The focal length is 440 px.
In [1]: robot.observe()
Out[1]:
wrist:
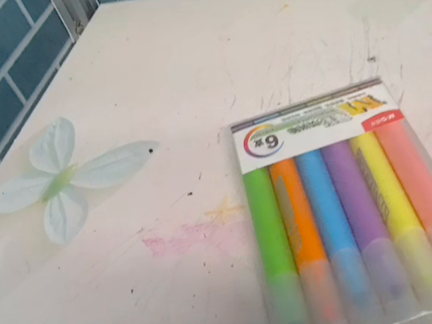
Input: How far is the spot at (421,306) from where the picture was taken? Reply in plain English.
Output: Approximately 0.181 m.
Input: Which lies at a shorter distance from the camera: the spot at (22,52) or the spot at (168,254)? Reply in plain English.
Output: Pretty sure it's the spot at (168,254).
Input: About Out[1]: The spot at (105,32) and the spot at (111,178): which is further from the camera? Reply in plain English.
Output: I think the spot at (105,32).
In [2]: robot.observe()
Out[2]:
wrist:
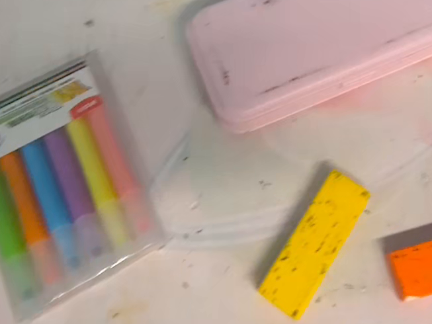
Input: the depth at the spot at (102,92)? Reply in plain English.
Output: Close to 0.334 m.
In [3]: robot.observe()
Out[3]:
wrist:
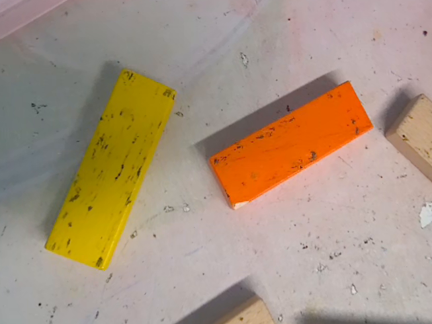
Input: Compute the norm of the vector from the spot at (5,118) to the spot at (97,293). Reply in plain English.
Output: The distance is about 0.093 m.
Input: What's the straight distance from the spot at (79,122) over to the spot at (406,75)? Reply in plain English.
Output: approx 0.187 m
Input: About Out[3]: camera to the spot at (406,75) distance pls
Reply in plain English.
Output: I'd estimate 0.255 m.
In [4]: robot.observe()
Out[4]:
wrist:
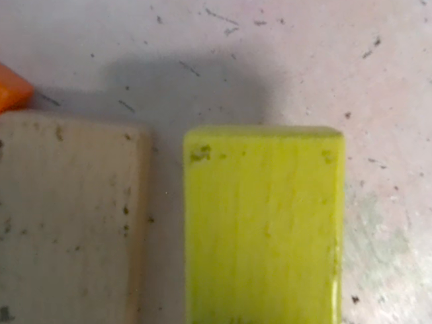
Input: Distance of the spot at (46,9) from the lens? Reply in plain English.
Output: It's roughly 0.098 m from the lens.
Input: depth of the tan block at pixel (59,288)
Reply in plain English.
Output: Looks like 0.095 m.
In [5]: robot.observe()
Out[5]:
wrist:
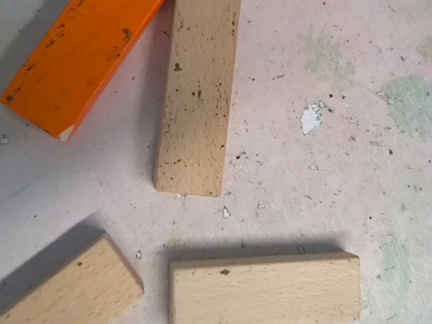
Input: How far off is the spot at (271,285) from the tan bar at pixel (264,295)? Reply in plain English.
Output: Roughly 0.005 m.
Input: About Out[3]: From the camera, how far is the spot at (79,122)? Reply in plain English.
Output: 0.237 m or so.
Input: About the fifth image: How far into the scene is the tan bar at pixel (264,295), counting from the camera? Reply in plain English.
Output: Estimated at 0.204 m.
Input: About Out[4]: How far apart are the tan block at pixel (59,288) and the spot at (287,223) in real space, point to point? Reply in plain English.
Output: ~0.049 m
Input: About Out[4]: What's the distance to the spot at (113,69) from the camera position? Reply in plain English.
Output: Looks like 0.101 m.
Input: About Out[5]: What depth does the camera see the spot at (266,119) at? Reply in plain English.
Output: Approximately 0.214 m.
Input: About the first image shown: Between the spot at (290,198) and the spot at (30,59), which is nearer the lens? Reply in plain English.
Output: I'd say the spot at (290,198).
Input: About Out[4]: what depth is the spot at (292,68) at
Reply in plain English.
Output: About 0.100 m.
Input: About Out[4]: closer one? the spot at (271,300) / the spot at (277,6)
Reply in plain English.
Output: Going with the spot at (271,300).
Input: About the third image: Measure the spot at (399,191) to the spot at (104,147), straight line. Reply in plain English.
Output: Roughly 0.163 m.
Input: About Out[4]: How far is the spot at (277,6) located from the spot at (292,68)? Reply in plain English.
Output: That's roughly 0.014 m.
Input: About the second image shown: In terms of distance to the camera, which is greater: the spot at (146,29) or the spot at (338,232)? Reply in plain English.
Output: The spot at (146,29) is the more distant one.
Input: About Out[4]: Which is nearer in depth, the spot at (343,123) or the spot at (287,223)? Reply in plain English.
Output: The spot at (287,223) sits closer.
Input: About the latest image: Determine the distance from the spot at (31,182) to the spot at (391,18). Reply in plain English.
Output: Straight line: 0.188 m.
